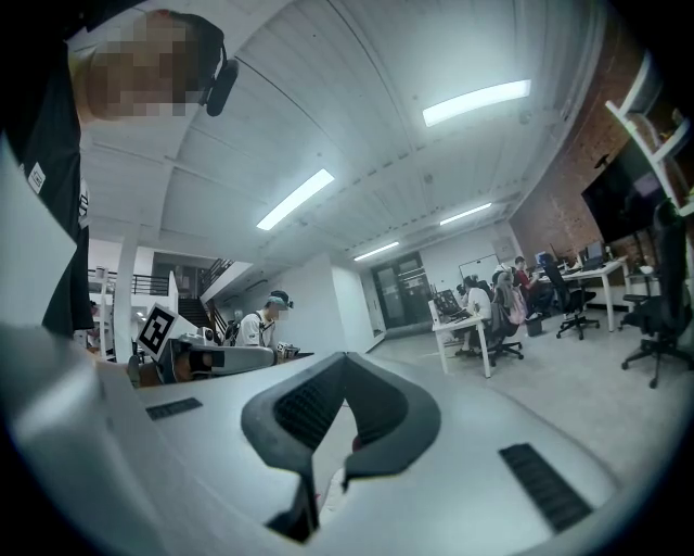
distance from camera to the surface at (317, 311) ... 400.3 centimeters
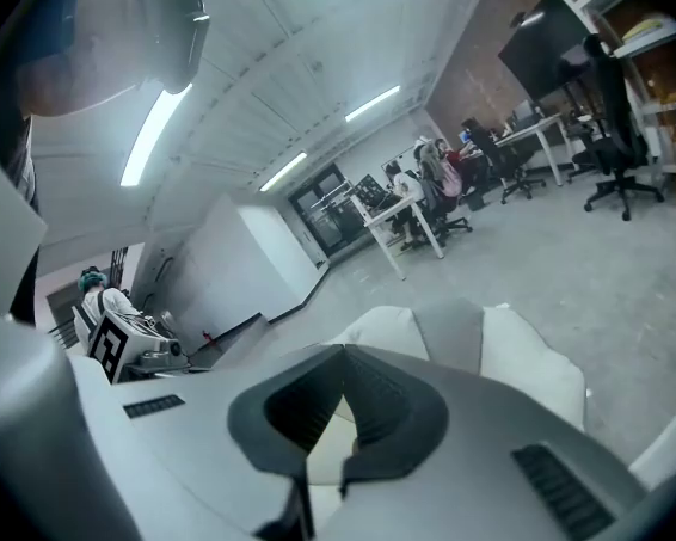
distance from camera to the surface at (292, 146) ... 324.2 centimeters
